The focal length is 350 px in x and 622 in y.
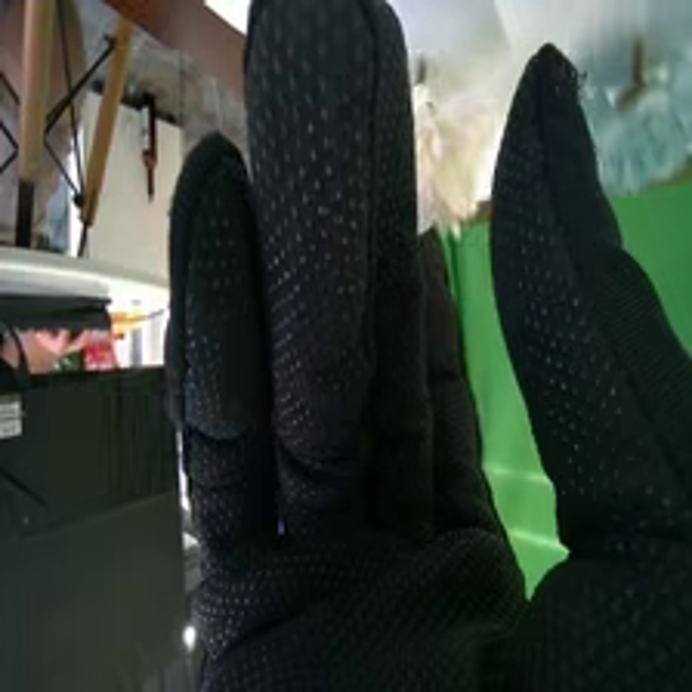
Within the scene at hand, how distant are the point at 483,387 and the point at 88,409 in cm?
109.1

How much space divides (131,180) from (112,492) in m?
1.437

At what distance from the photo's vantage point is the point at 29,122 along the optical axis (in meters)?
0.537

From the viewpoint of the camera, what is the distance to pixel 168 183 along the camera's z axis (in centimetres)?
192.0

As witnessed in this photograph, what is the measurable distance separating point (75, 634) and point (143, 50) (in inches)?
62.68

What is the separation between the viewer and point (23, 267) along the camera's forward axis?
1.509 feet

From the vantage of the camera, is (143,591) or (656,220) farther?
(656,220)

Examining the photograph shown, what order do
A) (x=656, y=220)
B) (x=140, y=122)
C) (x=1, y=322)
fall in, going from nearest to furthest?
(x=1, y=322) → (x=656, y=220) → (x=140, y=122)

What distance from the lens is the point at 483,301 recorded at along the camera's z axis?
1199mm

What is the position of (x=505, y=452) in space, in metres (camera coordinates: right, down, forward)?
(0.511, 0.201, 1.142)

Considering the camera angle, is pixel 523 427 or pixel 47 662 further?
pixel 523 427

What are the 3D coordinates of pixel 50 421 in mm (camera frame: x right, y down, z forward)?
(-522, 77, 604)

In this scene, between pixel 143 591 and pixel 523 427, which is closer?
pixel 143 591

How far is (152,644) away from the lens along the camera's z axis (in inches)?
27.95

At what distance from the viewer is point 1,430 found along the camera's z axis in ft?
1.825

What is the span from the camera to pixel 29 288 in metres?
0.549

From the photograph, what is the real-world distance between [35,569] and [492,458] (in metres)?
1.161

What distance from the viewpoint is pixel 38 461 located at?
1.932ft

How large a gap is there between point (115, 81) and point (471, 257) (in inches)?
42.18

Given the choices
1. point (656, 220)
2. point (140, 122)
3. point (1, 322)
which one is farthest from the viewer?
point (140, 122)

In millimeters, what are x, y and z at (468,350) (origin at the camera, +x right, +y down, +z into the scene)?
(416, 13, 1226)

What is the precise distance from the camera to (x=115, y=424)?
0.678 metres

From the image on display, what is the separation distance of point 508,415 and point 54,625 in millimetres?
1171
